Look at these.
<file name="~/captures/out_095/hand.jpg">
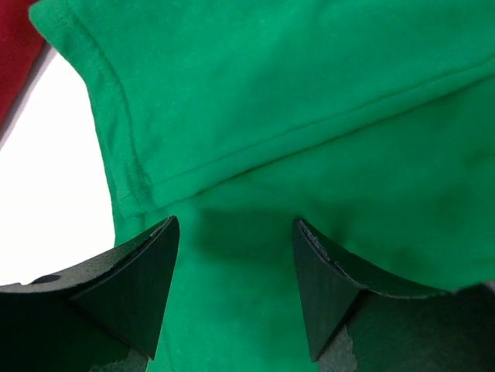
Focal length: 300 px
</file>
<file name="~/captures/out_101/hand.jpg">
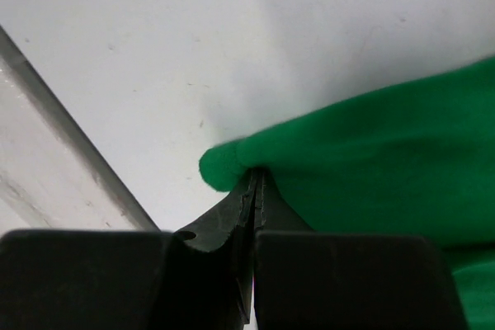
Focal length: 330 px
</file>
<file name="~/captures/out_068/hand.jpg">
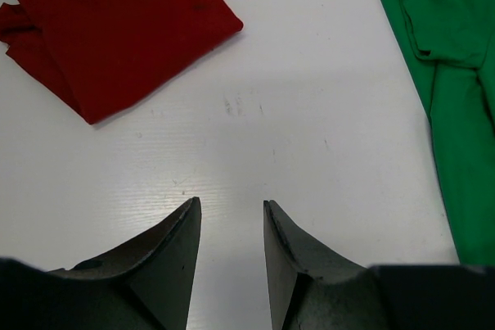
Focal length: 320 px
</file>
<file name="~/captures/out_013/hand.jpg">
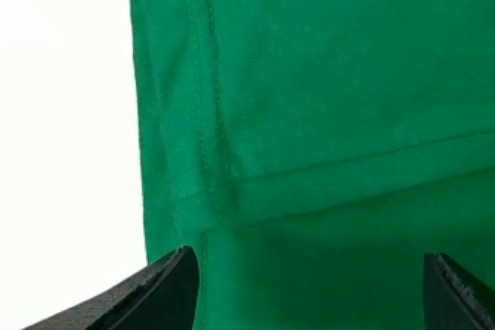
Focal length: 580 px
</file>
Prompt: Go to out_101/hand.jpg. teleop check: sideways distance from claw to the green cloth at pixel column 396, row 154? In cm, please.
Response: right 5.2

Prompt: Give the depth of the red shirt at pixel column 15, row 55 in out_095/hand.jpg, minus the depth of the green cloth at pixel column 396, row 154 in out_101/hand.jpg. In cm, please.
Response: 5.4

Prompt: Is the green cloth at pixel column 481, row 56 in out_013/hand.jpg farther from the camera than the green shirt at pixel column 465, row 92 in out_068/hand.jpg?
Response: no

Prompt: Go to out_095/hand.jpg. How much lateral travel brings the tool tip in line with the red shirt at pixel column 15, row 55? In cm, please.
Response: left 12.9

